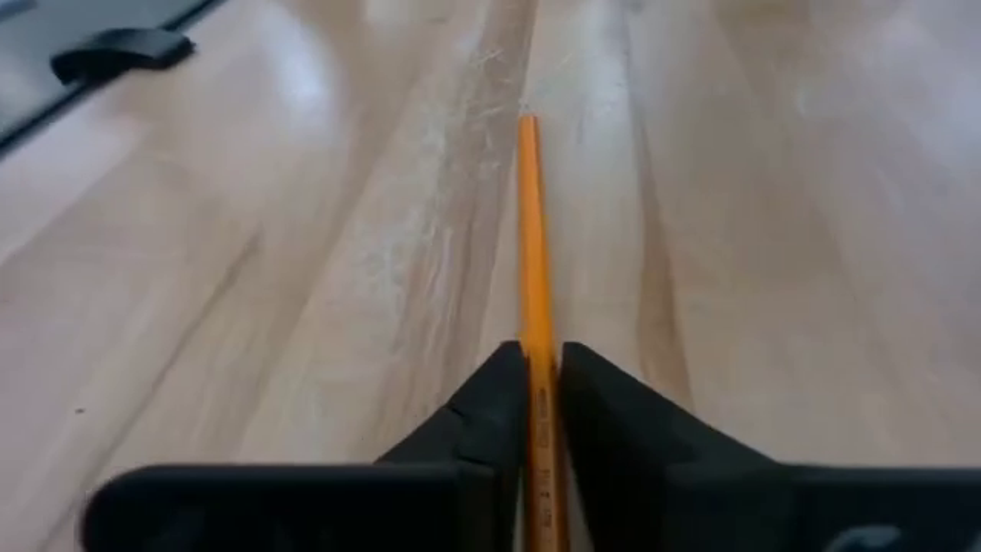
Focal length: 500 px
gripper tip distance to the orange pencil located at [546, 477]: 0.03 m.
